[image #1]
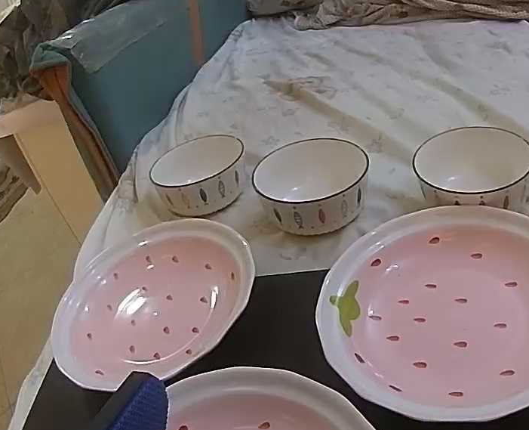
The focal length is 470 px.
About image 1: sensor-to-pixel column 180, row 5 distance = 0.874 m
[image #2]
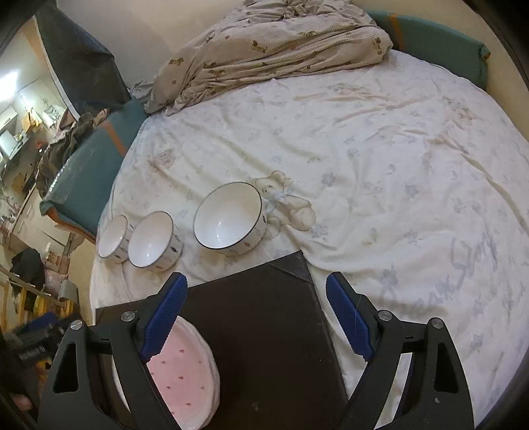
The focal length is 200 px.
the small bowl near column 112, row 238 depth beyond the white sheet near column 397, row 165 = 0.117 m
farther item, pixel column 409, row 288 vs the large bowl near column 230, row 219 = the large bowl near column 230, row 219
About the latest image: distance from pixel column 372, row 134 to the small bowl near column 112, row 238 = 0.593 m
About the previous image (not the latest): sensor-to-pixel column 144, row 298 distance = 0.428 m
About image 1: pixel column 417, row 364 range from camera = 0.290 m
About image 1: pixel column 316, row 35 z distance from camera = 1.050 m
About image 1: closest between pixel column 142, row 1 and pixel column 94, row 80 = pixel column 94, row 80
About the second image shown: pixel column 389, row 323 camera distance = 0.062 m
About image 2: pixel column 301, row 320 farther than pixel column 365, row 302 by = 0.146 m
